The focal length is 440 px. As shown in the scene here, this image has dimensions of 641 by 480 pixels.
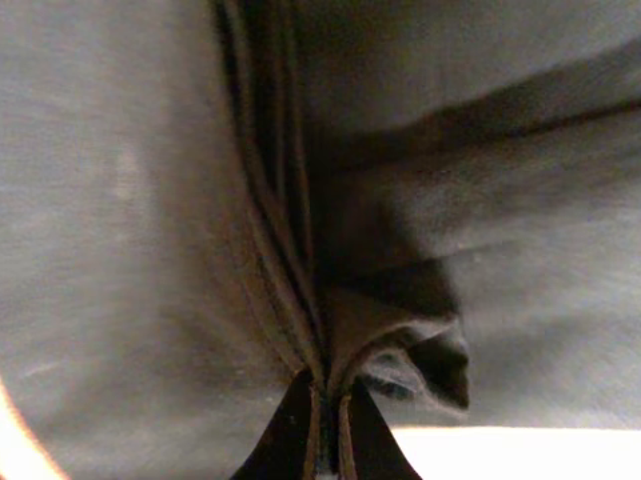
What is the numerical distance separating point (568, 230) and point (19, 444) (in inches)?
10.90

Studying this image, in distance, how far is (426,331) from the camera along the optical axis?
11.5 centimetres

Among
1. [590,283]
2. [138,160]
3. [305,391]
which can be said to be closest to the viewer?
[305,391]

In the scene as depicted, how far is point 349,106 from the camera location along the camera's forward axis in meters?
0.103

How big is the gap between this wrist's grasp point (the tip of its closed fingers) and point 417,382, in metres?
0.035

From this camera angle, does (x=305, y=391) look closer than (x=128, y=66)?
Yes

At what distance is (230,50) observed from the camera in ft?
0.340

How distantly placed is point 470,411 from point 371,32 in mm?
108

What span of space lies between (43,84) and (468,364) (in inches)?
5.71

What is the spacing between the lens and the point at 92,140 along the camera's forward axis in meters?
0.130

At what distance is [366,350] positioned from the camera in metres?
0.103

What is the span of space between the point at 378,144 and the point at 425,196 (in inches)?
0.67

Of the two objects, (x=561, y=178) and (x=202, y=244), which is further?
(x=202, y=244)

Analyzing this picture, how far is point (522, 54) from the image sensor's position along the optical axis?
94 millimetres

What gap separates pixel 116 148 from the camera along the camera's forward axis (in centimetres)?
12.8

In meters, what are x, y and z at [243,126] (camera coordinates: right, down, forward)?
(-0.019, -0.029, 0.111)

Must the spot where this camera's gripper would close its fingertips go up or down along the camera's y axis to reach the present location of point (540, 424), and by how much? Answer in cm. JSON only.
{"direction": "down", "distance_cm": 2.2}

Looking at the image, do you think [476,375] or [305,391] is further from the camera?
[476,375]

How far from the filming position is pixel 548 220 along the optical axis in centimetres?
10.2

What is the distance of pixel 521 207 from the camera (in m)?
0.102

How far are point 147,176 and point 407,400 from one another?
0.100m

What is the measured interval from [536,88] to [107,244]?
0.137m

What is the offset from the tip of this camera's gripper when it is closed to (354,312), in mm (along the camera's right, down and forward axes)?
(7, -15, 17)

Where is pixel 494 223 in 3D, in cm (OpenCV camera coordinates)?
(4.2, -0.4, 10.4)

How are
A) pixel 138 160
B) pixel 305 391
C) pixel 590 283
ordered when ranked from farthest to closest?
pixel 138 160
pixel 590 283
pixel 305 391

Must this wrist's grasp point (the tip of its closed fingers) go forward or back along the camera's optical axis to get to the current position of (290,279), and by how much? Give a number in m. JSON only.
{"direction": "forward", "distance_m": 0.023}

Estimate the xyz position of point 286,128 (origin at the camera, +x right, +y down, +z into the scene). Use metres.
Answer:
(-0.008, -0.028, 0.108)
